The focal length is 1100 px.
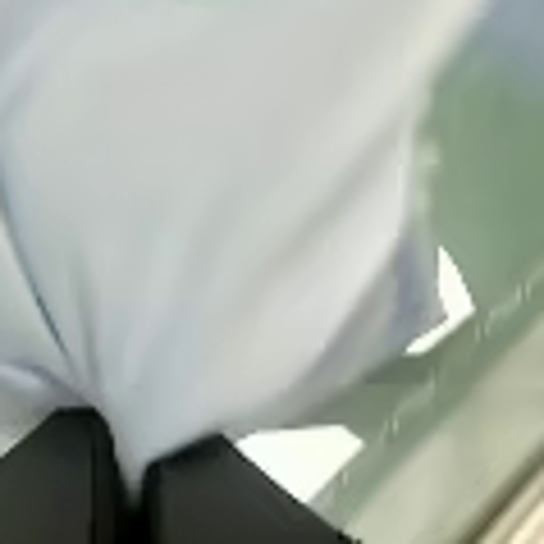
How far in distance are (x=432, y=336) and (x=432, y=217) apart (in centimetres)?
5.3

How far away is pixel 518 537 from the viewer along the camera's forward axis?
1.747ft

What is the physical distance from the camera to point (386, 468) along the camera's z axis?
1.601 feet

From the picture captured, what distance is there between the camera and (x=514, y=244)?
0.539 meters

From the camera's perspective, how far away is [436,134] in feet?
1.656

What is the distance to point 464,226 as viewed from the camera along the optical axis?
517 mm

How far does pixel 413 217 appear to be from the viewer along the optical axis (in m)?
0.496

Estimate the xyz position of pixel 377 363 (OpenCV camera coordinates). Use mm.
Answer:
(45, 40, 485)

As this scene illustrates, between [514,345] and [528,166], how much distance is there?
86mm

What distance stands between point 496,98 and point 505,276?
8.4cm

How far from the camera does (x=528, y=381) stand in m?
0.546

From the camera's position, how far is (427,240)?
502 millimetres

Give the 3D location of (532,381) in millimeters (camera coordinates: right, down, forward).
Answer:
(125, 53, 548)

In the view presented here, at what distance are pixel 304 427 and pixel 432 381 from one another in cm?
7.6

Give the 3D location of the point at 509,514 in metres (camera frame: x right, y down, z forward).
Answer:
(0.110, 0.113, 0.532)

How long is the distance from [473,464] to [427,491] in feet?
0.101

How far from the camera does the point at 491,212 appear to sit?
52.9 centimetres
